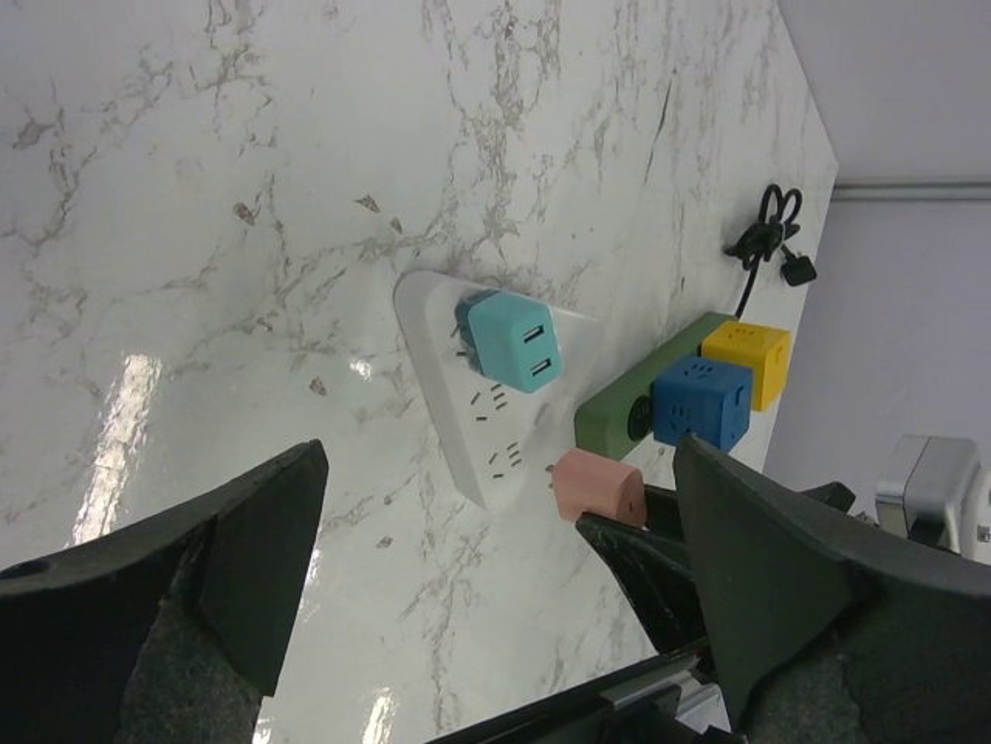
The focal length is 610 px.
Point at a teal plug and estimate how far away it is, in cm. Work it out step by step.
Location: (516, 344)
Edges: (497, 290), (519, 391)
Apparent span = sqrt((519 - 497)^2 + (391 - 290)^2) = 103 px
Actual span ≈ 5.0 cm
Distance from the camera = focal length * actual span / apparent span = 610 * 5.0 / 103 = 29.6 cm
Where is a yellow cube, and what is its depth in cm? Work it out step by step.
Location: (747, 357)
Edges: (726, 323), (784, 384)
Apparent span = sqrt((784 - 726)^2 + (384 - 323)^2) = 84 px
Actual span ≈ 7.4 cm
Distance from the camera = focal length * actual span / apparent span = 610 * 7.4 / 84 = 53.7 cm
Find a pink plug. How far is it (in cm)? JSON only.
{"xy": [596, 485], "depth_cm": 32.1}
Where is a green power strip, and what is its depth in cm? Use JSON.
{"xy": [620, 411], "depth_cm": 46.1}
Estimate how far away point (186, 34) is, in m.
0.220
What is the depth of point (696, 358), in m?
0.508
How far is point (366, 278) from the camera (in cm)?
30.0
